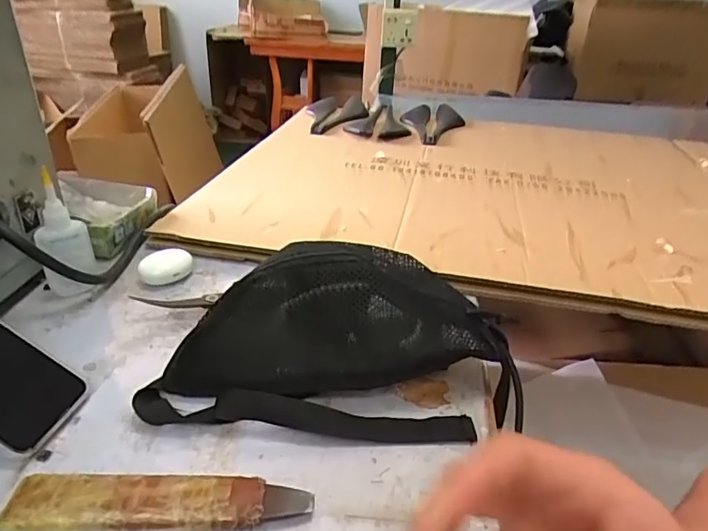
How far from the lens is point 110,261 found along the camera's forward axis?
596 millimetres

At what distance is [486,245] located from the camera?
0.623m

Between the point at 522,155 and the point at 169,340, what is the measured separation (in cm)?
74.1

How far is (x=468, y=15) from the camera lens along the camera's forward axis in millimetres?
1767

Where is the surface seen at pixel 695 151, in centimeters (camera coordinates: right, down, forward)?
(69.1, -23.0, 104.2)

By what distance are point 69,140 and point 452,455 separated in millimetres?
1905

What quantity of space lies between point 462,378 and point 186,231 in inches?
14.34

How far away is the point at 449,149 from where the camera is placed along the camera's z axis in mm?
936

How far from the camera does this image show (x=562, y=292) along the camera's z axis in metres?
0.538

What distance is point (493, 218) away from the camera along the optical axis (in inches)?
27.72

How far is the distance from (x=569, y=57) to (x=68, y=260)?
234.1 centimetres

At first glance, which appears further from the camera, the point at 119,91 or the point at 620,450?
the point at 119,91

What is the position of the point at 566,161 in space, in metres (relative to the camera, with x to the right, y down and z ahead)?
(0.398, -0.195, 0.965)

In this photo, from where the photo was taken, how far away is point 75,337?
0.477m

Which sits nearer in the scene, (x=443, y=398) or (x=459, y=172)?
(x=443, y=398)

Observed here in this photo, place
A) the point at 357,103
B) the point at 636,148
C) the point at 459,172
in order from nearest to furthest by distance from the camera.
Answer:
the point at 459,172 < the point at 636,148 < the point at 357,103

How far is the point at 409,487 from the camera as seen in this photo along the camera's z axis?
357 mm

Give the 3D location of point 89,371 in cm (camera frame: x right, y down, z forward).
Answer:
(-22.8, 9.1, 44.2)

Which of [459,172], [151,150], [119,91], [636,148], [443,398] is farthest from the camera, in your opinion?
[119,91]

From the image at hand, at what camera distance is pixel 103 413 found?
1.331 feet

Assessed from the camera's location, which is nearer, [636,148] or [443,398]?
[443,398]

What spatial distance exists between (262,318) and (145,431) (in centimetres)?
12.2

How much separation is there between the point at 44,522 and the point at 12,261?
0.278 metres
